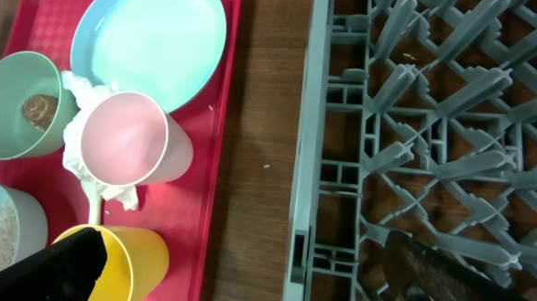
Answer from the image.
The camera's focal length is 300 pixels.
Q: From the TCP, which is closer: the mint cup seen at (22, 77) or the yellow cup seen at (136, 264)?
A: yellow cup
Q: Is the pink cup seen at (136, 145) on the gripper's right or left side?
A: left
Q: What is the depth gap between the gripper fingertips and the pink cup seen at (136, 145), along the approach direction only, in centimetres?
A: 19.2
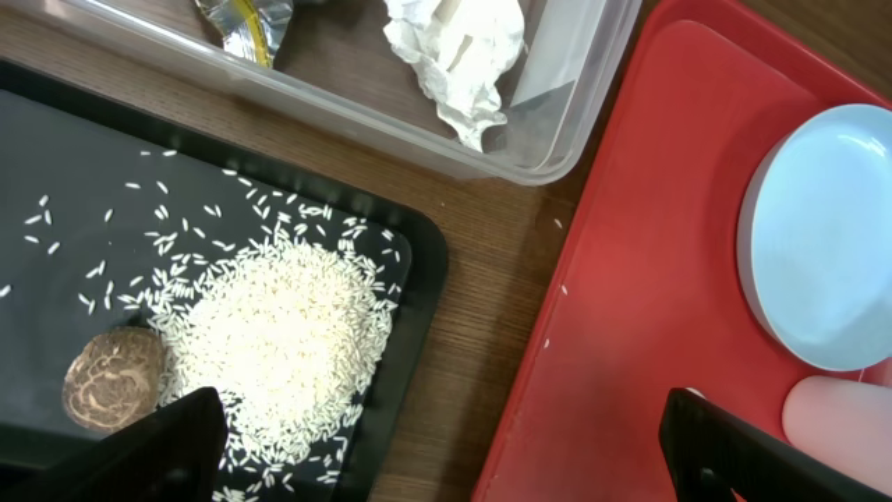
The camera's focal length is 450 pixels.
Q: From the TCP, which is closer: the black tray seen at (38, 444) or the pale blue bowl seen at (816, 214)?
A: black tray
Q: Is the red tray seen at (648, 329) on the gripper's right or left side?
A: right
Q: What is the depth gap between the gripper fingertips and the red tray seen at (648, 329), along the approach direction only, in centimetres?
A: 17.3
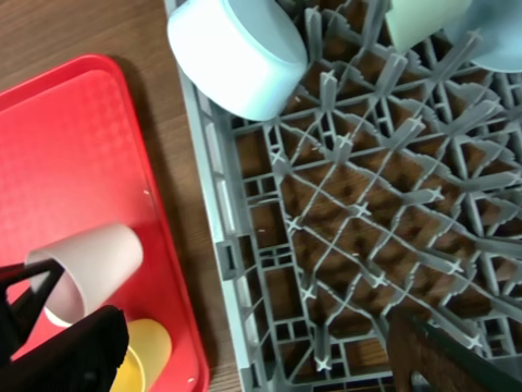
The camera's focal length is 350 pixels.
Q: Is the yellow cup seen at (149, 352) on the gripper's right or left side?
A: left
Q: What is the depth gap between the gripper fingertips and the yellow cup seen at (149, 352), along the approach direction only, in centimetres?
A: 16.2
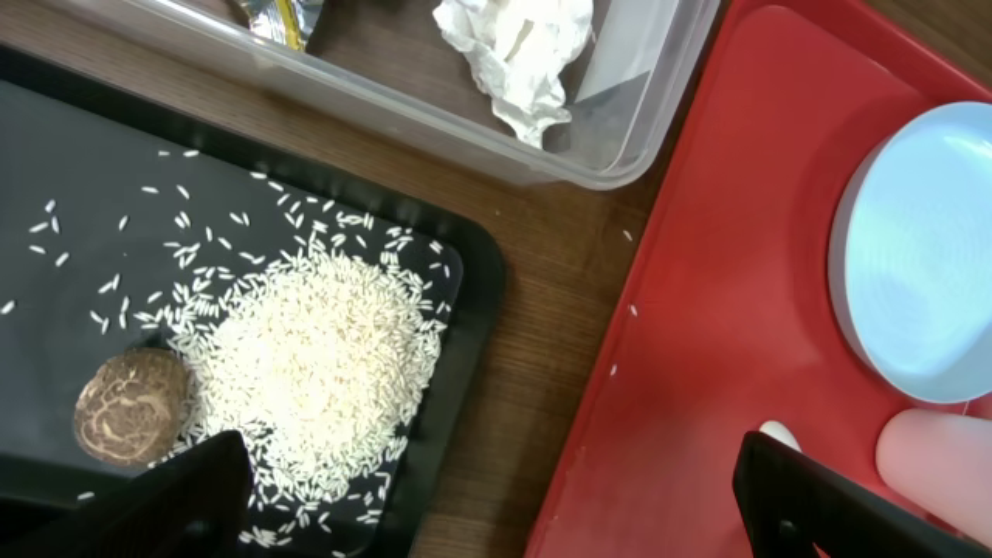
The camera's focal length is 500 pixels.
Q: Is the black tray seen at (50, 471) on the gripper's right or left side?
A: left
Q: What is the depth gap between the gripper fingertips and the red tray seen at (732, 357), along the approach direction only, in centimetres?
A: 17.4
